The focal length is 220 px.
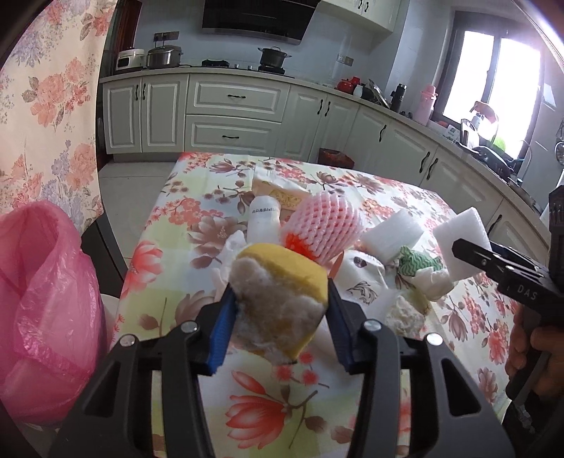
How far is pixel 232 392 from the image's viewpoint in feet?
0.46

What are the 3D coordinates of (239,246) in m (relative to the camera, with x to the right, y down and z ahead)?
(-0.042, 0.014, 0.216)

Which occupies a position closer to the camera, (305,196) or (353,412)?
(353,412)

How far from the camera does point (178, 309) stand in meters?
0.18

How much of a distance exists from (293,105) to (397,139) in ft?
2.62

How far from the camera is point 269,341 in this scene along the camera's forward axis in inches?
4.23

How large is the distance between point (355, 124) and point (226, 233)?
170.6cm

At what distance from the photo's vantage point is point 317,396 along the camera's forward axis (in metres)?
0.15

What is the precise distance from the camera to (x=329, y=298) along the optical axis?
0.11 meters

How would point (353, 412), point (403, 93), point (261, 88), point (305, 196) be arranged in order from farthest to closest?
point (261, 88) > point (403, 93) > point (305, 196) > point (353, 412)

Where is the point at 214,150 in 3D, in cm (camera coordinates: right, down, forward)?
(-52.9, -65.2, 158.3)

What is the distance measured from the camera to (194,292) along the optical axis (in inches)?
7.95

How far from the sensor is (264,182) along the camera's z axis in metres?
0.30

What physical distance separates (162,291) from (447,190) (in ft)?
3.64

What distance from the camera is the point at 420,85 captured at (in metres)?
1.32

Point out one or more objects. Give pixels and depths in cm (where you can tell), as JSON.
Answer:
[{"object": "green cloth", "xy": [418, 264], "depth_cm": 25.8}, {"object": "white bottle", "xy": [264, 218], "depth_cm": 26.7}, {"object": "worn yellow sponge", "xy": [279, 299], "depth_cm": 10.7}, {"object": "pink foam net", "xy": [321, 226]}, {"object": "floral table", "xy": [183, 226], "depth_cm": 26.5}, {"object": "pink plastic bag", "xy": [42, 299]}]

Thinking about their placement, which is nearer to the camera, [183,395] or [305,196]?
[183,395]

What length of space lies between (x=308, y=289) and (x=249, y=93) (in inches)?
63.58
